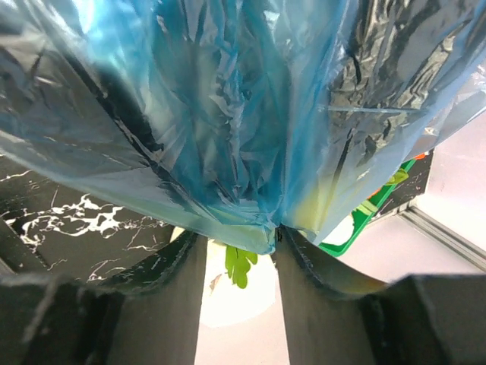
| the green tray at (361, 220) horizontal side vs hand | right |
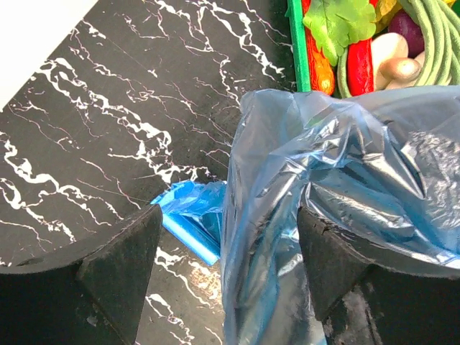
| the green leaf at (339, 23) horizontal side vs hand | right |
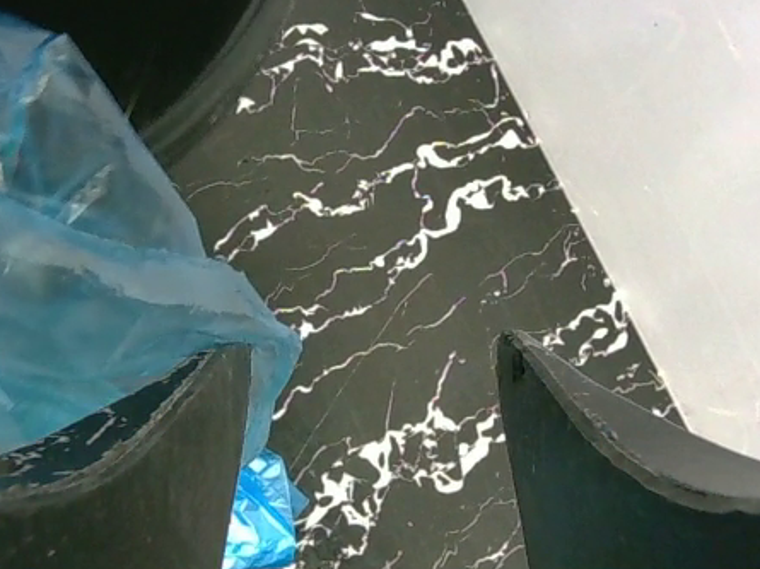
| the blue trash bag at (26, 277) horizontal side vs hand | left |
